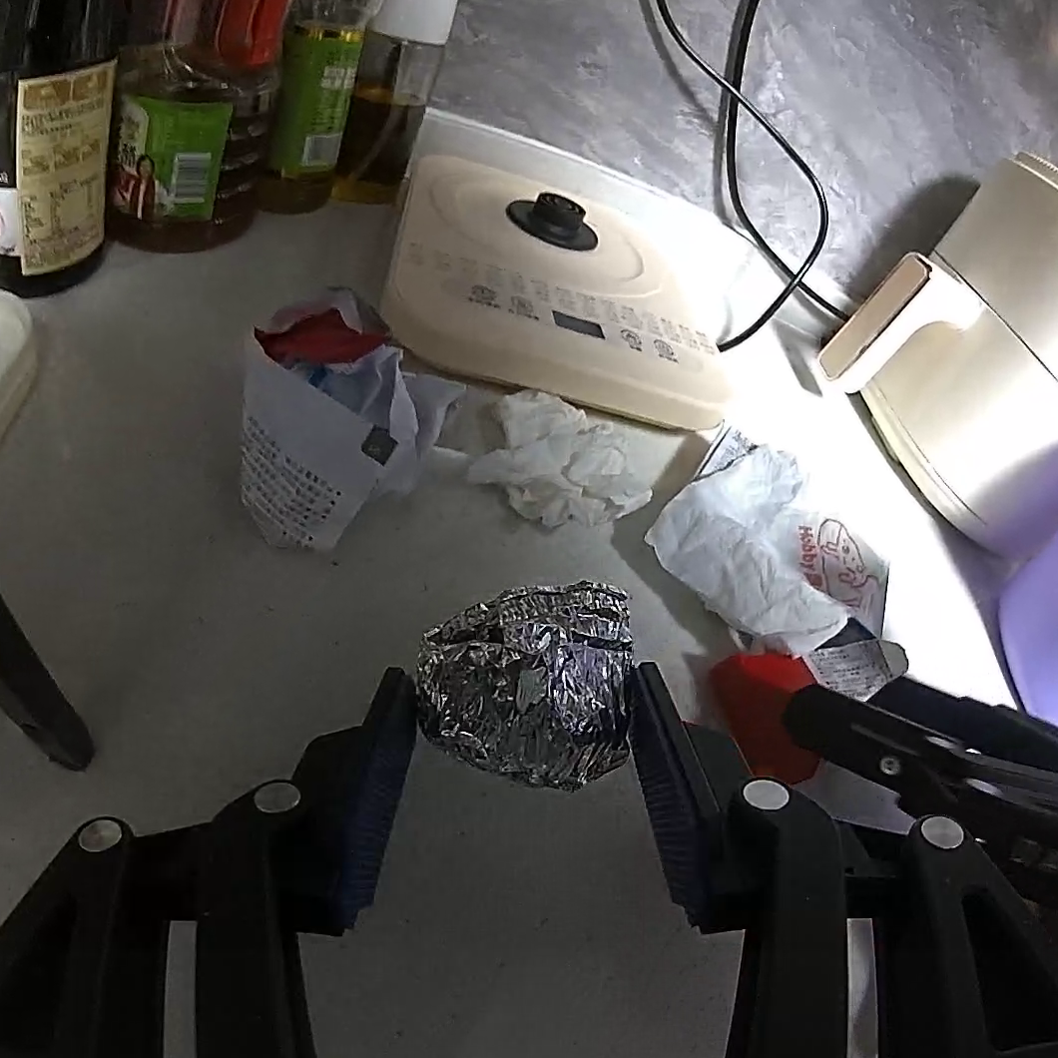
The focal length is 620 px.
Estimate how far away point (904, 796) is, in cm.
11.9
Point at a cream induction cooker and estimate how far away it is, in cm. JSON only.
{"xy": [526, 286], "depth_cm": 26.6}
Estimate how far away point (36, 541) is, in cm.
13.9
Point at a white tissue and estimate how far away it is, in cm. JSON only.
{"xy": [559, 467], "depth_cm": 21.7}
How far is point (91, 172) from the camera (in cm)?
17.3
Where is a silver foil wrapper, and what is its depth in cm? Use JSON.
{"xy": [526, 679], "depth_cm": 10.3}
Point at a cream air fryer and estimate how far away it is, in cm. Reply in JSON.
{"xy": [1003, 354], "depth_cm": 28.6}
